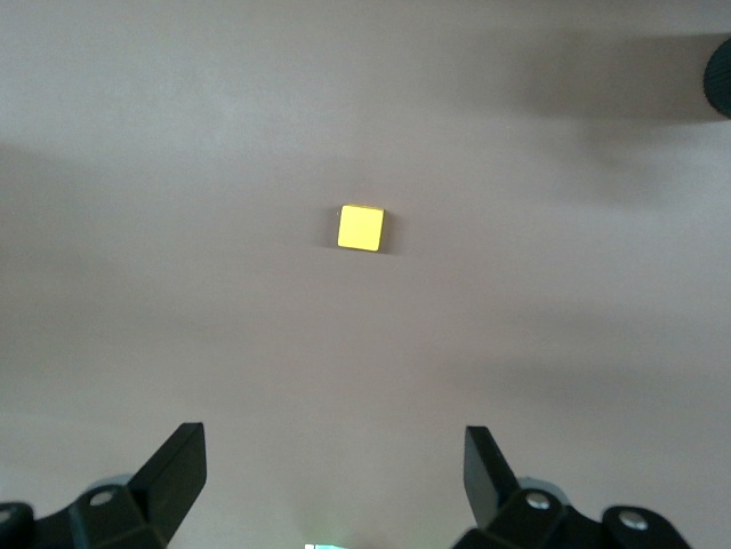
**What is the up/down distance the TCP must travel in the tool frame to align with the yellow block located at [361, 222]? Roughly is fine. Answer in a sentence.**
The yellow block located at [361, 222] is 81 mm up.

**How far must the jaws travel forward to reach the level of the yellow block located at [361, 222]? Roughly is fine. Tell me briefly.**
About 388 mm.

**I need to line up with the yellow block located at [361, 222]. How far sideways? Roughly is fine. Tell me briefly.**
Maybe 6 mm right.

